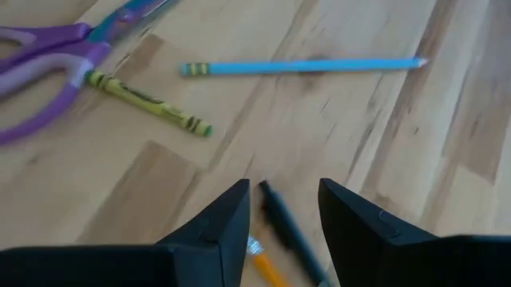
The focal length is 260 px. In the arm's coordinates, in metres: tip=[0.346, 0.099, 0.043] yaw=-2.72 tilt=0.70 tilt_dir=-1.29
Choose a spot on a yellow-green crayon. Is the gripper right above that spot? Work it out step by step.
Yellow-green crayon: pixel (148, 102)
Going straight down, the gripper lands at: (267, 202)
Error right in the image ≈ -0.076 m
Error up in the image ≈ 0.060 m
Image right, in the arm's axes = (cos(yaw), sin(yaw)) = (cos(-2.72), sin(-2.72)) = (-0.912, -0.409)
Image up, in the arm's axes = (-sin(yaw), cos(yaw)) = (0.409, -0.912)
Move = error right × image right + error up × image up = -0.076 × (-0.912, -0.409) + 0.060 × (0.409, -0.912) = (0.094, -0.024) m
New position = tip + move = (0.346, 0.099) + (0.094, -0.024) = (0.440, 0.075) m
Length of the move = √(0.094² + (-0.024)²) = 0.097 m
Lined up (within 0.02 m)? 0.097 ≥ 0.02, so no
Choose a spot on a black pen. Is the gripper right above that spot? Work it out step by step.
Black pen: pixel (287, 223)
Going straight down, the gripper lands at: (267, 202)
Error right in the image ≈ 0.012 m
Error up in the image ≈ -0.013 m
Image right, in the arm's axes = (cos(yaw), sin(yaw)) = (cos(-2.72), sin(-2.72)) = (-0.912, -0.409)
Image up, in the arm's axes = (-sin(yaw), cos(yaw)) = (0.409, -0.912)
Move = error right × image right + error up × image up = 0.012 × (-0.912, -0.409) + (-0.013) × (0.409, -0.912) = (-0.016, 0.007) m
New position = tip + move = (0.346, 0.099) + (-0.016, 0.007) = (0.330, 0.106) m
Length of the move = √((-0.016)² + 0.007²) = 0.017 m
Lined up (within 0.02 m)? 0.017 < 0.02, so yes
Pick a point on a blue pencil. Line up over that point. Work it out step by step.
Blue pencil: pixel (303, 65)
Going straight down, the gripper lands at: (267, 202)
Error right in the image ≈ 0.027 m
Error up in the image ≈ 0.097 m
Image right, in the arm's axes = (cos(yaw), sin(yaw)) = (cos(-2.72), sin(-2.72)) = (-0.912, -0.409)
Image up, in the arm's axes = (-sin(yaw), cos(yaw)) = (0.409, -0.912)
Move = error right × image right + error up × image up = 0.027 × (-0.912, -0.409) + 0.097 × (0.409, -0.912) = (0.015, -0.100) m
New position = tip + move = (0.346, 0.099) + (0.015, -0.100) = (0.361, -0.001) m
Length of the move = √(0.015² + (-0.100)²) = 0.101 m
Lined up to begin with (within 0.02 m)? 0.101 ≥ 0.02, so no
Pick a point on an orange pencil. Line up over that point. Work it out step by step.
Orange pencil: pixel (263, 261)
Going straight down, the gripper lands at: (267, 202)
Error right in the image ≈ -0.002 m
Error up in the image ≈ -0.033 m
Image right, in the arm's axes = (cos(yaw), sin(yaw)) = (cos(-2.72), sin(-2.72)) = (-0.912, -0.409)
Image up, in the arm's axes = (-sin(yaw), cos(yaw)) = (0.409, -0.912)
Move = error right × image right + error up × image up = -0.002 × (-0.912, -0.409) + (-0.033) × (0.409, -0.912) = (-0.012, 0.031) m
New position = tip + move = (0.346, 0.099) + (-0.012, 0.031) = (0.334, 0.130) m
Length of the move = √((-0.012)² + 0.031²) = 0.033 m
Lined up to begin with (within 0.02 m)? 0.033 ≥ 0.02, so no
